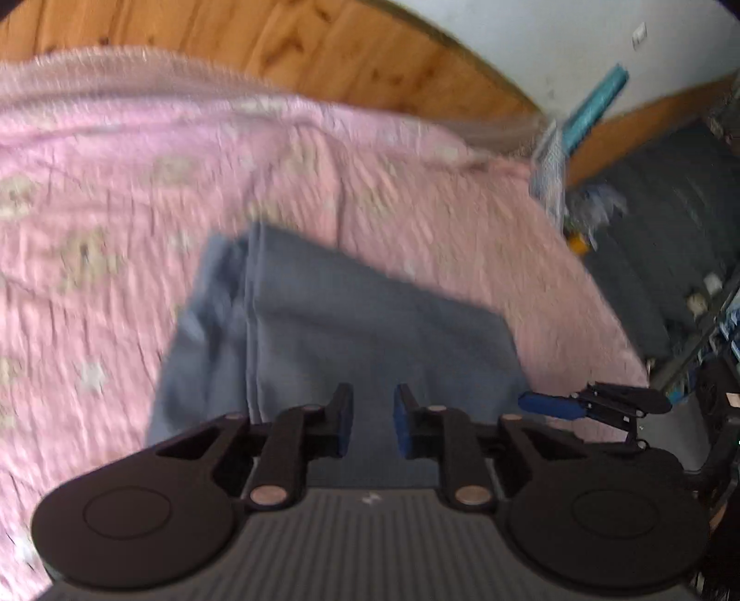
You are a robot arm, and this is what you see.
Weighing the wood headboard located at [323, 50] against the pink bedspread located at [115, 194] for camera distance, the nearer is the pink bedspread.
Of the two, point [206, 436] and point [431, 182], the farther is point [431, 182].
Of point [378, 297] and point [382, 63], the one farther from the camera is point [382, 63].
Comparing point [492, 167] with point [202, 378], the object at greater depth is point [492, 167].
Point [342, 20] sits 32.8 cm from the camera.
